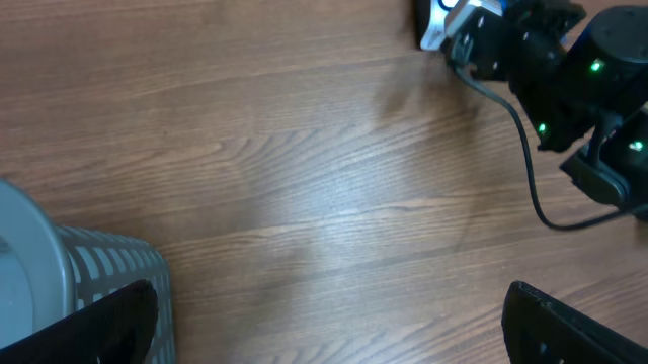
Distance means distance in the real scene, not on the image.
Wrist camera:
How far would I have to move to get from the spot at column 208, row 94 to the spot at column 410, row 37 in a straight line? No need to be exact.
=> Estimated: 313 mm.
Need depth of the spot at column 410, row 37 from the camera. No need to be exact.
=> Approximately 500 mm.
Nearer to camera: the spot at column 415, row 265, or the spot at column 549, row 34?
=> Pretty sure it's the spot at column 549, row 34.
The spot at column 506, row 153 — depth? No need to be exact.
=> Roughly 491 mm.
